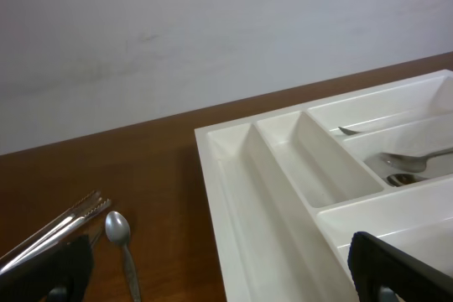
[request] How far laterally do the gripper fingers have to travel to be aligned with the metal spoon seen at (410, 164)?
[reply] right: 0.243 m
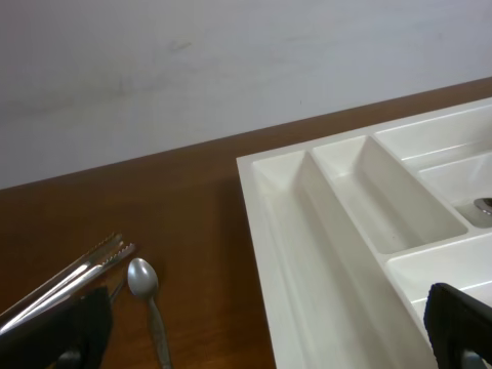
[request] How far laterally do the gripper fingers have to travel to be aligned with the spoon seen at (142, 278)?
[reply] left: 0.123 m
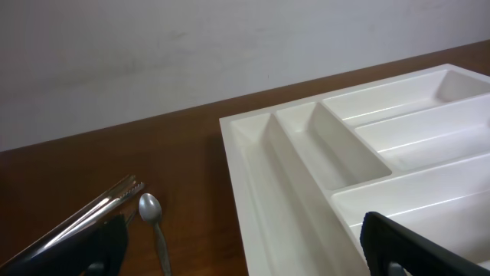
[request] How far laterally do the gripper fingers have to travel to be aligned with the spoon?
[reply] left: 0.123 m
